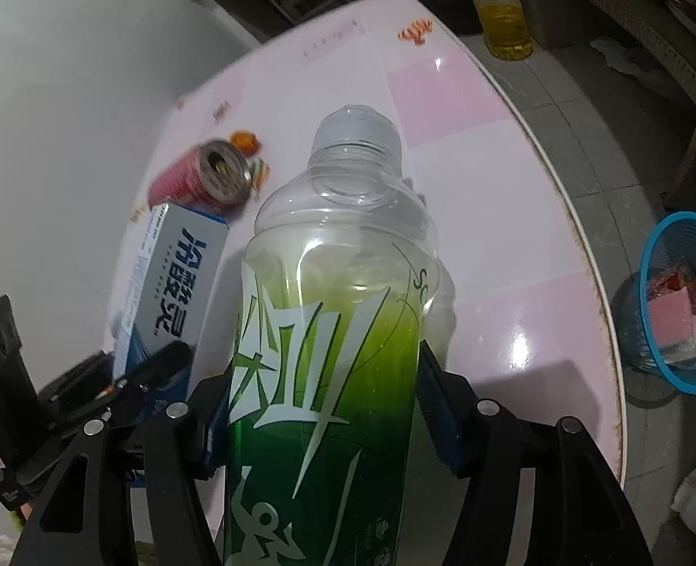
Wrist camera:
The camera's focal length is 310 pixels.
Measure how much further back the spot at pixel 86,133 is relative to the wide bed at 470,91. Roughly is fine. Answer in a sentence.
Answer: I can't answer that: there isn't a wide bed in the photo.
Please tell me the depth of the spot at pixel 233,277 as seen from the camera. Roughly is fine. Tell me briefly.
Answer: Around 23 centimetres.
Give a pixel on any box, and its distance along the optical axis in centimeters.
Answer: 169,283, 16 centimetres
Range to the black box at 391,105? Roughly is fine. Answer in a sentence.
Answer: I'd need a view that shows the black box, and this one doesn't.
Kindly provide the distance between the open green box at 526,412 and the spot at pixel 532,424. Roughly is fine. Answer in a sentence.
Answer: I can't tell, because I don't see any open green box.
